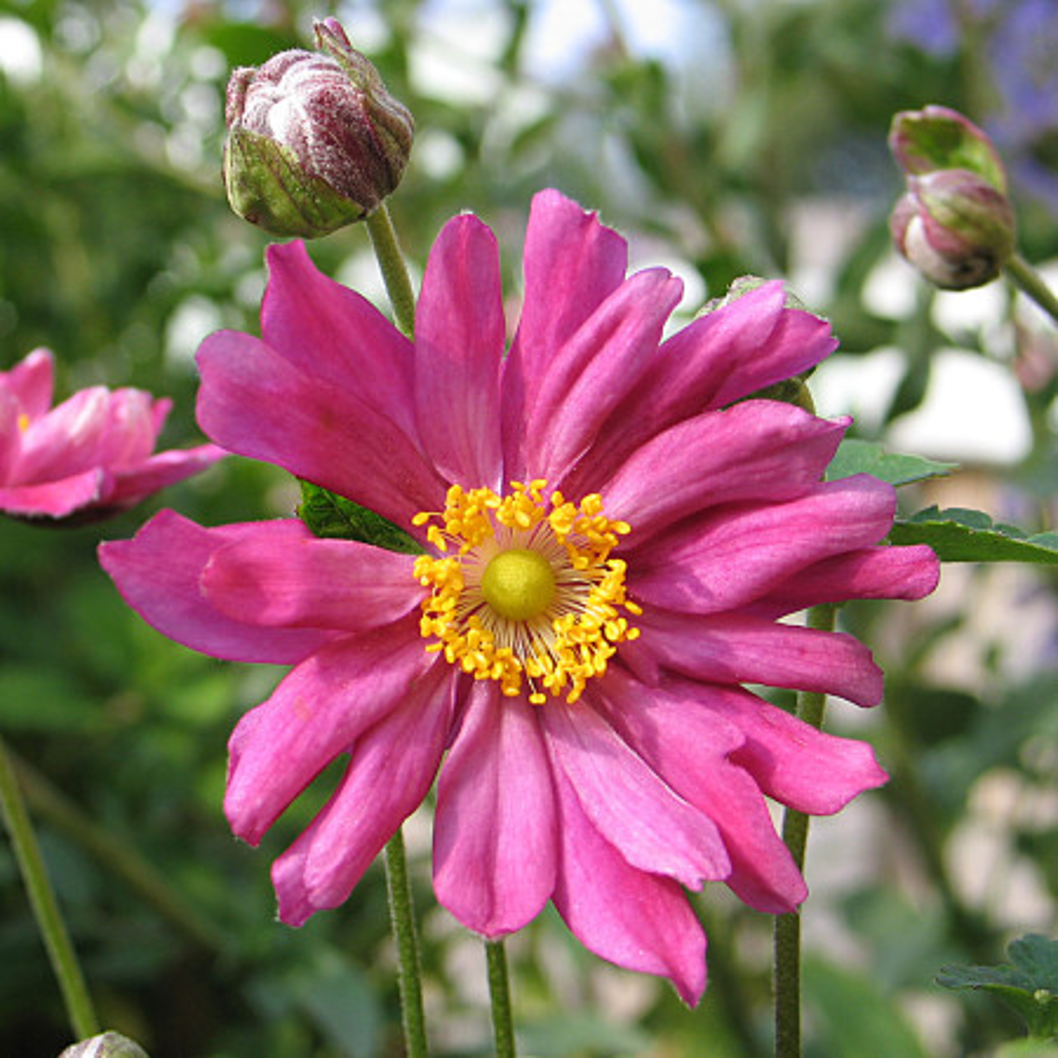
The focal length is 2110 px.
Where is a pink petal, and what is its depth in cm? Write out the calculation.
Position in the image: (556, 302)
Edge pixels: (509, 476), (584, 210)
Apparent size = √((584 - 509)² + (476 - 210)²) = 276 px
Real size ≈ 2.5 cm
Depth = focal length · real size / apparent size = 2110 · 2.5 / 276 = 19.1 cm
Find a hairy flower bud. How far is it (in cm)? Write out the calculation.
Position in the image: (313, 139)
Edge pixels: (271, 231), (353, 50)
Apparent size = √((353 - 271)² + (231 - 50)²) = 199 px
Real size ≈ 1.8 cm
Depth = focal length · real size / apparent size = 2110 · 1.8 / 199 = 19.1 cm
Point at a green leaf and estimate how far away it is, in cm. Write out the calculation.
Position in the image: (882, 464)
Edge pixels: (833, 459), (951, 471)
Apparent size = √((951 - 833)² + (471 - 459)²) = 119 px
Real size ≈ 1.1 cm
Depth = focal length · real size / apparent size = 2110 · 1.1 / 119 = 19.5 cm
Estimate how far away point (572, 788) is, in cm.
19.1
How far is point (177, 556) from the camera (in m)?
0.185
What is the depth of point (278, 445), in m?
0.184
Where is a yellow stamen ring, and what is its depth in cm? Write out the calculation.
Position in the image: (525, 588)
Edge pixels: (424, 513), (605, 664)
Apparent size = √((605 - 424)² + (664 - 513)²) = 236 px
Real size ≈ 2.2 cm
Depth = focal length · real size / apparent size = 2110 · 2.2 / 236 = 19.7 cm
